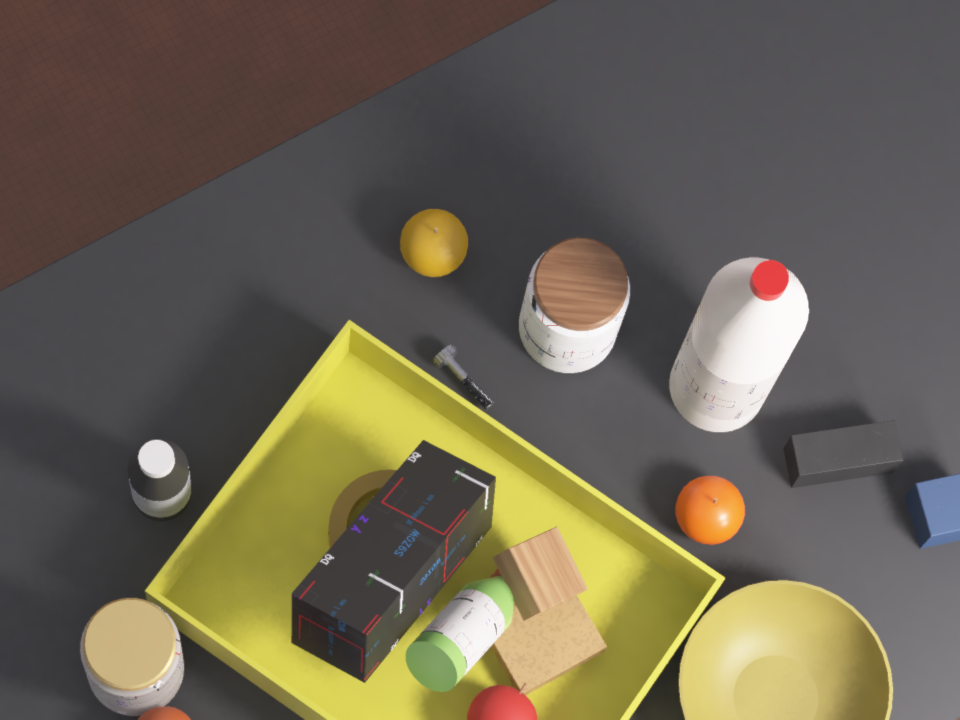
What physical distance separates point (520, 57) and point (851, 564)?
56.5cm

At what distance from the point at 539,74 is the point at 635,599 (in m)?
0.507

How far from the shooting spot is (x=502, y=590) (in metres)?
2.562

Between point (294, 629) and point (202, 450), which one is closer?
point (294, 629)

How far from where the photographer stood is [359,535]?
2.511 m

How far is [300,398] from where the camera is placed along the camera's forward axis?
8.596 ft

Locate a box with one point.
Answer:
(392,560)

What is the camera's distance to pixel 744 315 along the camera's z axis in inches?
96.36

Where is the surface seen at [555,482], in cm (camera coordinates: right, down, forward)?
(6.7, 10.8, 263.8)

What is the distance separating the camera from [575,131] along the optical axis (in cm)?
277.4

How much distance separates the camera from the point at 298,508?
265.0 centimetres

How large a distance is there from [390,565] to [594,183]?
46.6 cm

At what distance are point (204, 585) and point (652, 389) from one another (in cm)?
44.2

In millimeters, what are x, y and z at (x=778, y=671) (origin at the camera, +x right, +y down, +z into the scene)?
(264, 275, 2633)

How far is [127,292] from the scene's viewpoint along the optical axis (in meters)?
2.701

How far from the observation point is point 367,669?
8.148 ft
